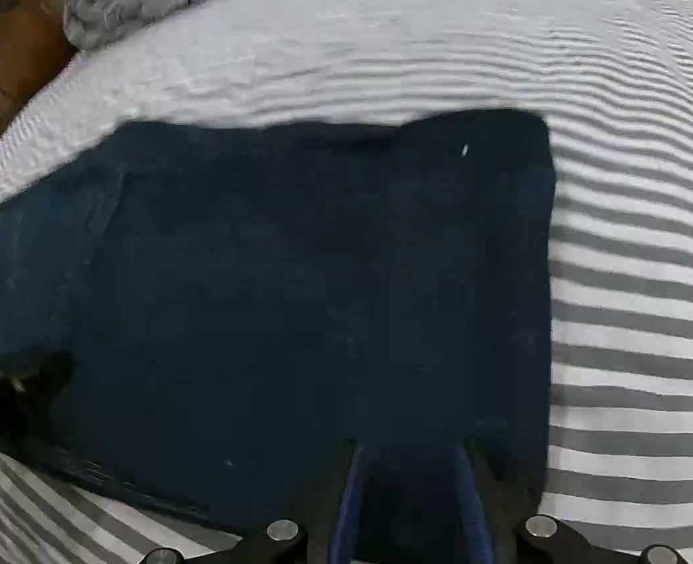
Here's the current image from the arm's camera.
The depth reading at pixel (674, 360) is 12.4 centimetres.
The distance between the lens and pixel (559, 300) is 15.2 centimetres.
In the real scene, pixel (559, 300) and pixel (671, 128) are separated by 16.6 centimetres, point to point.
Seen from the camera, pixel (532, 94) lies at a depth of 22.9 centimetres.
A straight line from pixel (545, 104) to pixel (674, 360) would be 17.4 centimetres long.
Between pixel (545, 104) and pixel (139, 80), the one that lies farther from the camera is pixel (139, 80).
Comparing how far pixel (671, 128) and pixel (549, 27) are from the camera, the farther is pixel (549, 27).
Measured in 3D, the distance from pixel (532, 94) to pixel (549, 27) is 13.2 centimetres.
